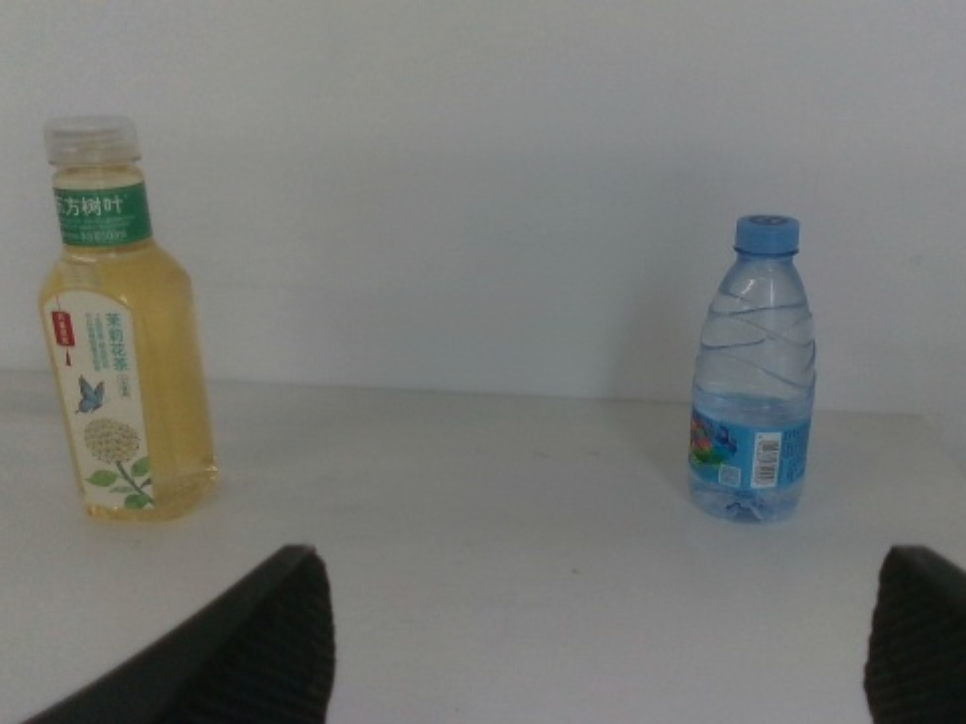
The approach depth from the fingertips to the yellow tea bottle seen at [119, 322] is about 0.321 meters.
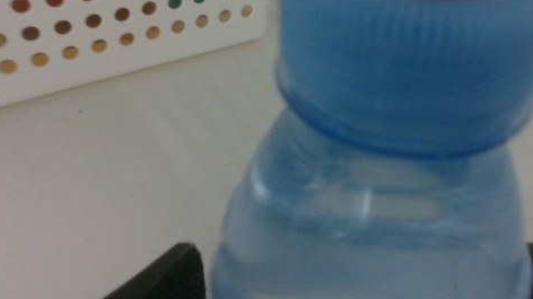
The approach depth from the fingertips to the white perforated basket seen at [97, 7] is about 0.185 meters.
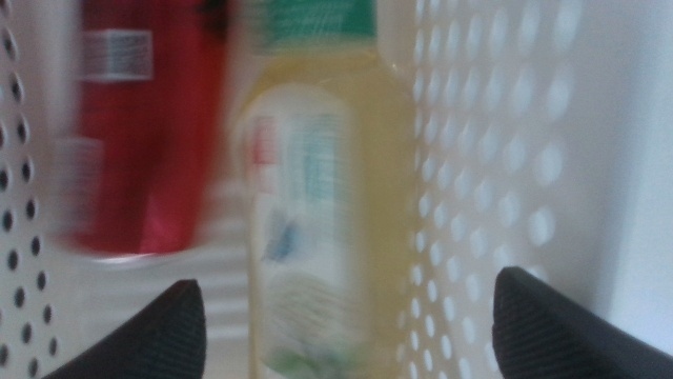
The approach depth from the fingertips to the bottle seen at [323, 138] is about 0.087 meters.
